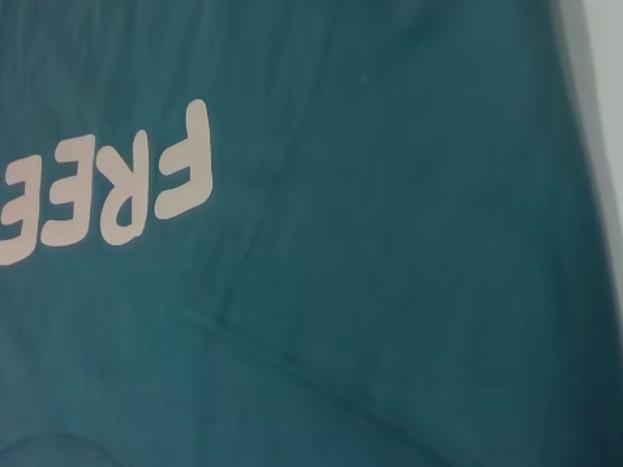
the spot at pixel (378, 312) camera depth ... 26.1 centimeters
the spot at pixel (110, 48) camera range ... 39.3 centimeters
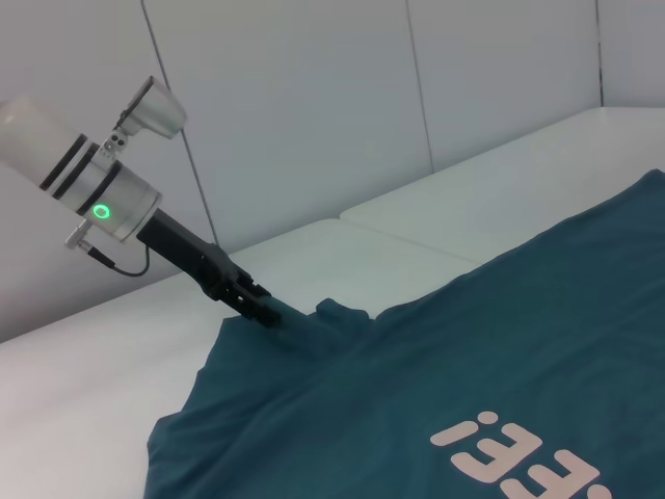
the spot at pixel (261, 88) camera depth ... 88.8 centimeters
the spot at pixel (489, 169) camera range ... 99.5 centimeters
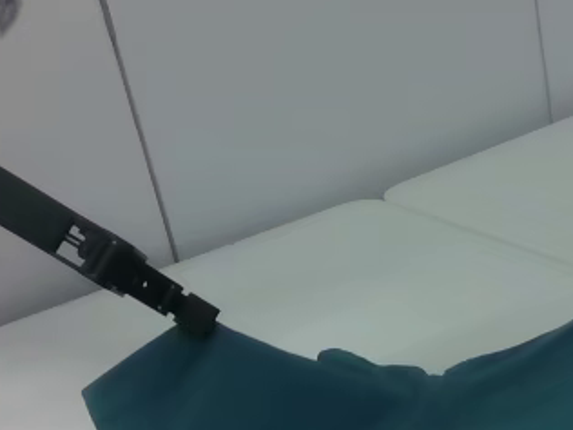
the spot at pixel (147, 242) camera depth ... 92.4 centimeters
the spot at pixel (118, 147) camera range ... 89.5 centimeters
